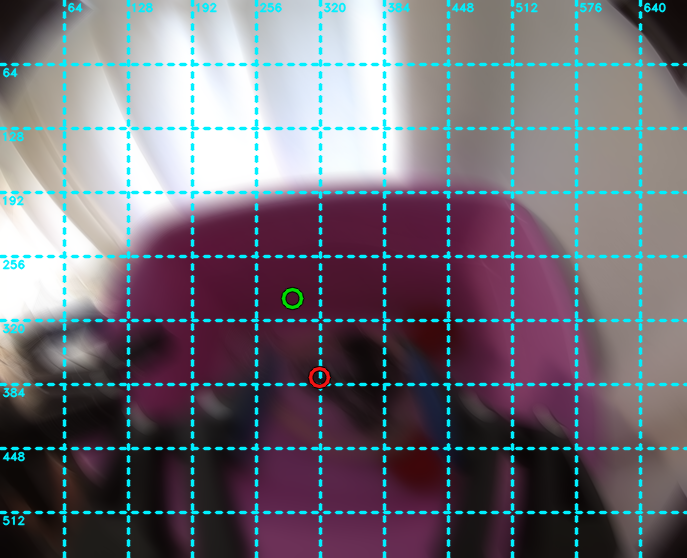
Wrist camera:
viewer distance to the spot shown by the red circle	27.8 cm
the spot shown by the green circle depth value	29.7 cm
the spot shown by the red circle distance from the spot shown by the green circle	9.3 cm
